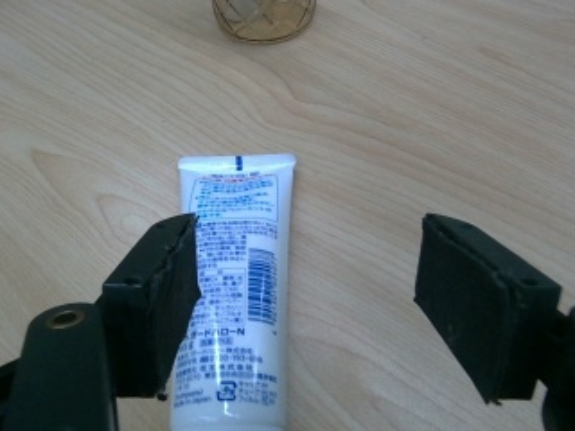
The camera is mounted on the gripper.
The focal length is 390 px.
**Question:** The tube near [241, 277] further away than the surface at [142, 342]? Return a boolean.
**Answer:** True

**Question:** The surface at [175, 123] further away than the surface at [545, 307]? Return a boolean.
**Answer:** True

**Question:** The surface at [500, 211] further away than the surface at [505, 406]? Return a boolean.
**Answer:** True

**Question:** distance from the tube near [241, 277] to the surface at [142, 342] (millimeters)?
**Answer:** 83 millimetres

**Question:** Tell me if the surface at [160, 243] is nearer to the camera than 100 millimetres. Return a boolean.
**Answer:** True

